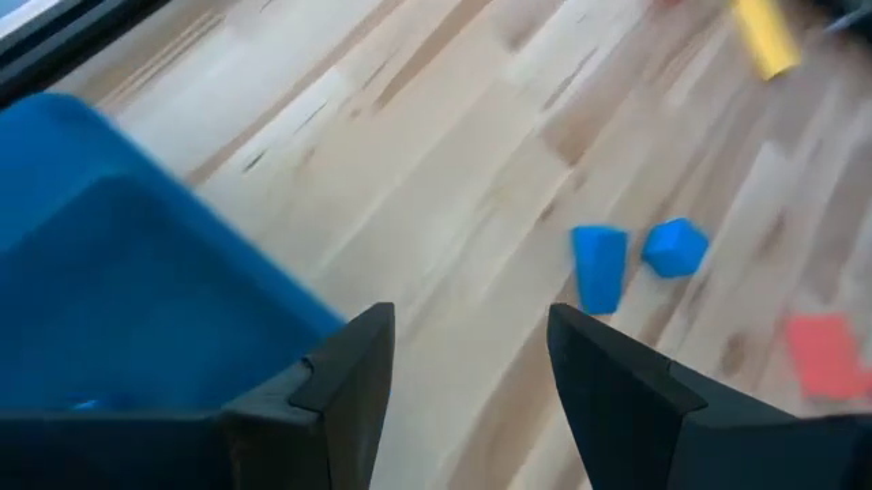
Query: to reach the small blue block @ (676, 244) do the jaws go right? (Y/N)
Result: Y.
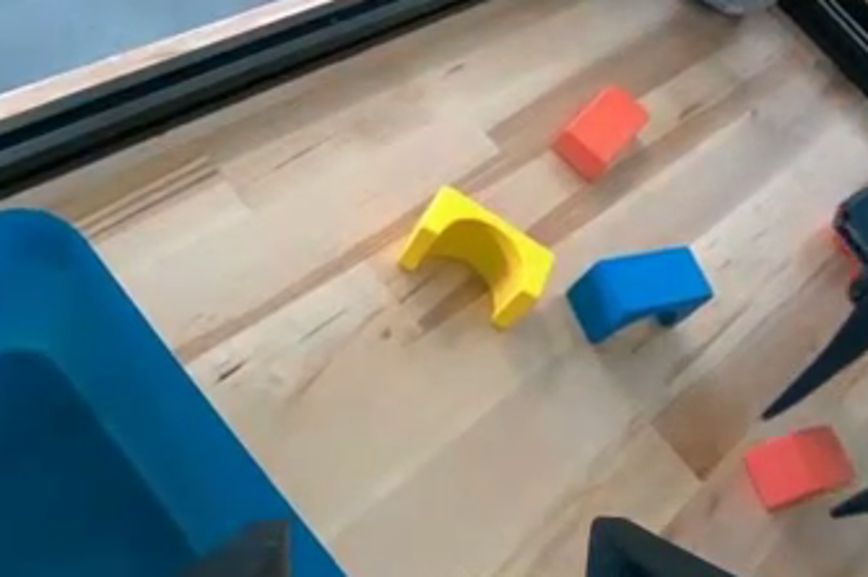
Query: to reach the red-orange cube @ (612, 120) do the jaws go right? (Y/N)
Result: Y.
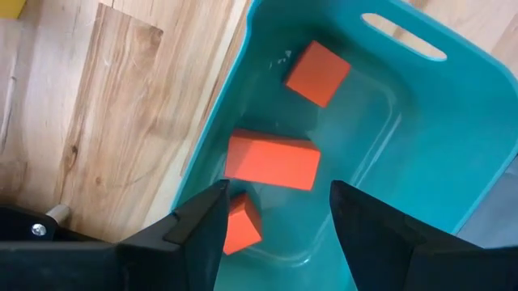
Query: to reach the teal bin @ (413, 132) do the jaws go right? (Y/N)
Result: Y.
